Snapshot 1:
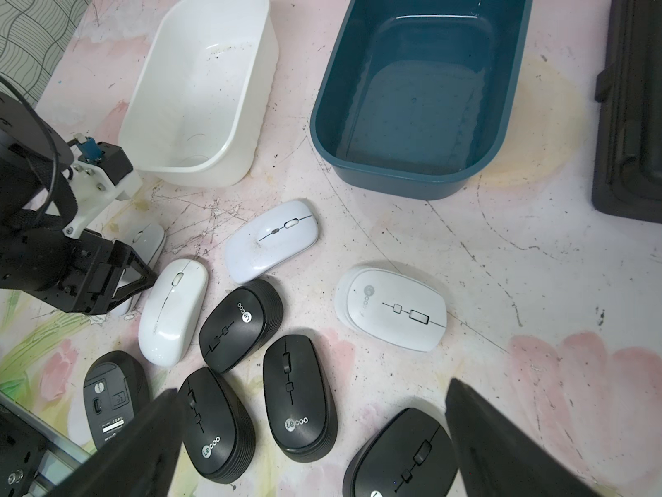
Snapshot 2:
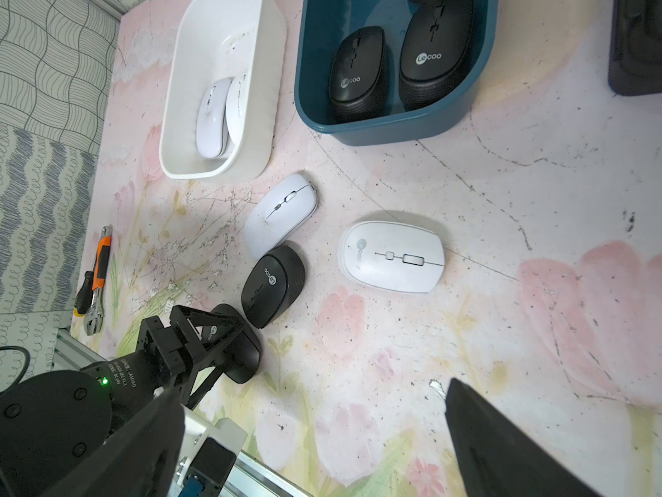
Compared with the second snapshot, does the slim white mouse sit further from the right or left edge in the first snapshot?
right
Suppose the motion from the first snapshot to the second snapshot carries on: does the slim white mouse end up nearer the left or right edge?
right
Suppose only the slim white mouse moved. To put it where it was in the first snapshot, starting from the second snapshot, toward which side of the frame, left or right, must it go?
left
